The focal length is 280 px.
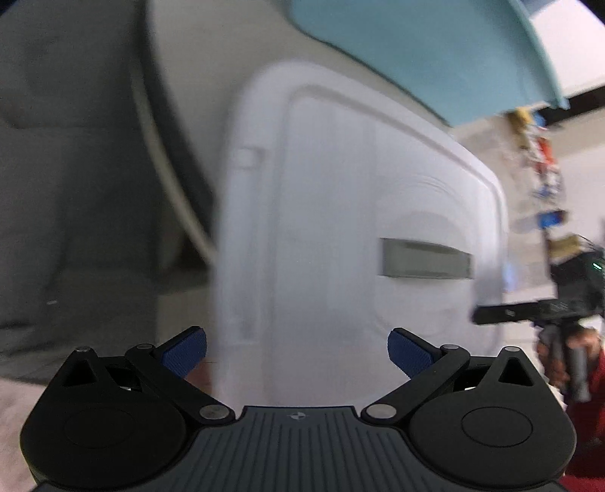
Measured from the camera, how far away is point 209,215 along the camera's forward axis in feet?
0.572

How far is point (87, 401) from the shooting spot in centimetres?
5.1

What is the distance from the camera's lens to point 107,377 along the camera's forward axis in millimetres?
63

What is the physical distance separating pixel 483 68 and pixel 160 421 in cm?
38.2

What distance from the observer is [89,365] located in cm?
6.9

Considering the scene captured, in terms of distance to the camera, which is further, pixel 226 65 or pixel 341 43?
pixel 341 43

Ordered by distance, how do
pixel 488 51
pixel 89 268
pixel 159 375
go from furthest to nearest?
1. pixel 89 268
2. pixel 488 51
3. pixel 159 375

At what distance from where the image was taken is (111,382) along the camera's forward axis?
2.44 inches

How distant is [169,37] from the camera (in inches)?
6.85

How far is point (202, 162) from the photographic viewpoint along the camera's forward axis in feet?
0.578

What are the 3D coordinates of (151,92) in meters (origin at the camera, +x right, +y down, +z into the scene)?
(-0.112, -0.127, 0.166)

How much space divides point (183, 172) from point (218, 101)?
0.066 m

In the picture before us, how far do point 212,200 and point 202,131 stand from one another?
2.15 inches

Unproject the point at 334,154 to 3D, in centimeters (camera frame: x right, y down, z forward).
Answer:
(2.4, -7.1, 18.1)

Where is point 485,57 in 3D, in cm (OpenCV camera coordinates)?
(20.1, -21.8, 19.5)

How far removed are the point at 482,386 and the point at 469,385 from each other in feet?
0.079

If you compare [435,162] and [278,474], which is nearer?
[278,474]

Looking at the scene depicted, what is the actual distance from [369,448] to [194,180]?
178 millimetres

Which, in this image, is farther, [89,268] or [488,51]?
[89,268]

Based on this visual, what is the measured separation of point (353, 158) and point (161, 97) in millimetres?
150

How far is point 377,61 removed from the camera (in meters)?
0.245

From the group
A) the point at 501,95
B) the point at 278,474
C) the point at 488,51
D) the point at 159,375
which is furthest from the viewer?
the point at 501,95

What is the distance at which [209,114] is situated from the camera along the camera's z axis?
18.3 cm
